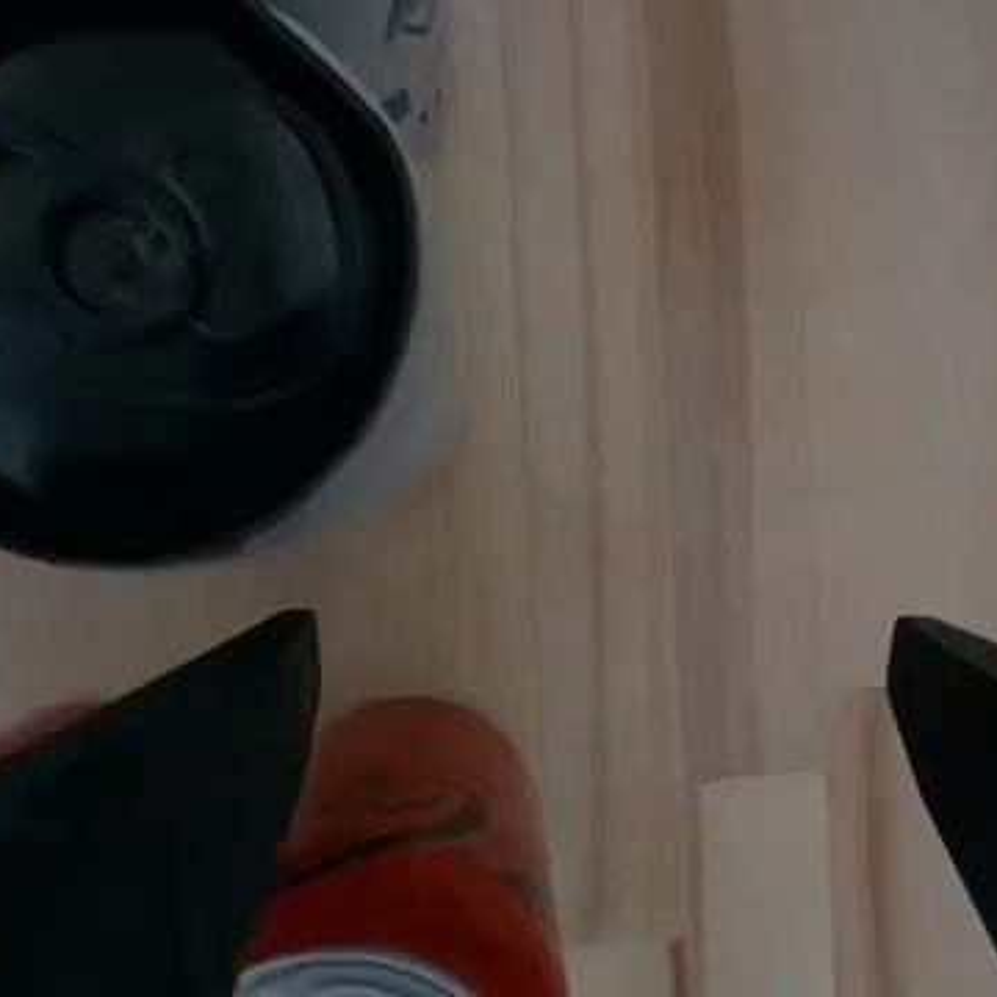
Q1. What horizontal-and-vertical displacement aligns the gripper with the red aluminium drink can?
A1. Left 1.1 inches, then down 1.5 inches

